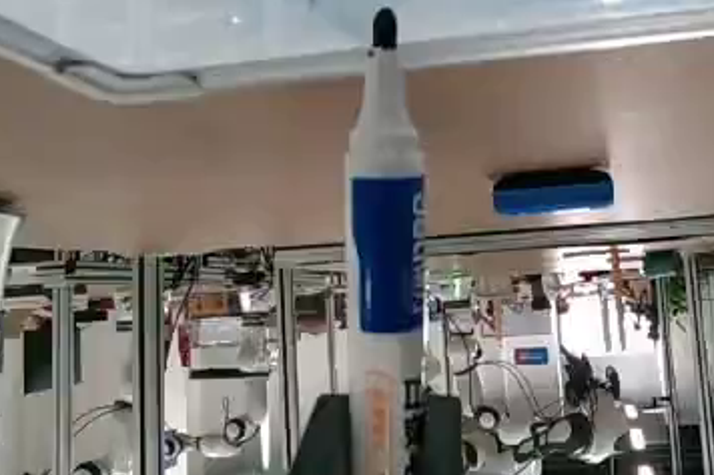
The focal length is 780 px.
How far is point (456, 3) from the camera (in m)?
0.255
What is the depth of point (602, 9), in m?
0.266
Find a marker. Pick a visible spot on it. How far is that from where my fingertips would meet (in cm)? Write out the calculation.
Where the fingertips would meet: at (391, 435), depth ≈ 15.6 cm
Marker: at (386, 163), depth ≈ 13.6 cm
Forward = object depth - fingertip depth = 13.6 - 15.6 = -2.0 cm
Right of the fingertips ≈ 0.0 cm
Down from the fingertips ≈ -5.4 cm
Straight-line distance = √(forward² + right² + down²) = √((-2.0)² + 0.0² + (-5.4)²) = 5.8 cm
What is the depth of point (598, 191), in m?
0.689
